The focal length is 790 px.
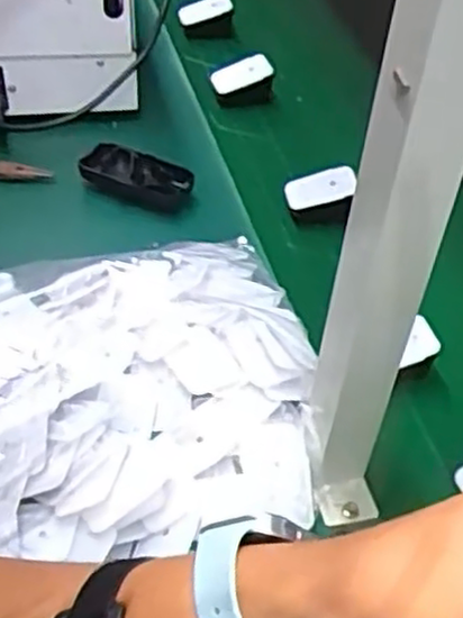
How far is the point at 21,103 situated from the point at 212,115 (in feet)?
0.726

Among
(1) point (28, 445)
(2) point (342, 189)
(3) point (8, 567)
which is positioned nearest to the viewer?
(3) point (8, 567)

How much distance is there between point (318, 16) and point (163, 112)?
53.5 centimetres

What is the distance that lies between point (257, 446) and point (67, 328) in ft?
0.595

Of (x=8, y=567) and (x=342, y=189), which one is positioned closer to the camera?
(x=8, y=567)

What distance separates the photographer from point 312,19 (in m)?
1.293

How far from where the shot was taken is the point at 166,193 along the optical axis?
784mm

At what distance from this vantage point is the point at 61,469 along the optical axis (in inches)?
20.96

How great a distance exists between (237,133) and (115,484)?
0.554 metres

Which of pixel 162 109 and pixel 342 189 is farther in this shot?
pixel 162 109

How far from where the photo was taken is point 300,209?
0.787m

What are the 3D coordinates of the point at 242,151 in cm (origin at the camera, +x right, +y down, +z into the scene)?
(1.3, -18.7, 96.0)

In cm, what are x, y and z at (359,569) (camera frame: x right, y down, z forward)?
(4.2, 8.7, 25.7)

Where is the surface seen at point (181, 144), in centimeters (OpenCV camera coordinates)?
(-5.2, -17.1, 84.6)

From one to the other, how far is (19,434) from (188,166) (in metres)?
0.383

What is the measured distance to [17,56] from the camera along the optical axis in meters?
0.839

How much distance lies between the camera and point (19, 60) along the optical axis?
840 millimetres

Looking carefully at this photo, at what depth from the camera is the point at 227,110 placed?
0.953 metres

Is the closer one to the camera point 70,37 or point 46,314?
point 46,314

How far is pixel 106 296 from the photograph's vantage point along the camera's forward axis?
64.1 cm

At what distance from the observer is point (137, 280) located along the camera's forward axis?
0.650 m

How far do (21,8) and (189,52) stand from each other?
9.56 inches

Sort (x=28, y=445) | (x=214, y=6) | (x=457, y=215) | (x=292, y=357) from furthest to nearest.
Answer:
(x=214, y=6), (x=457, y=215), (x=292, y=357), (x=28, y=445)
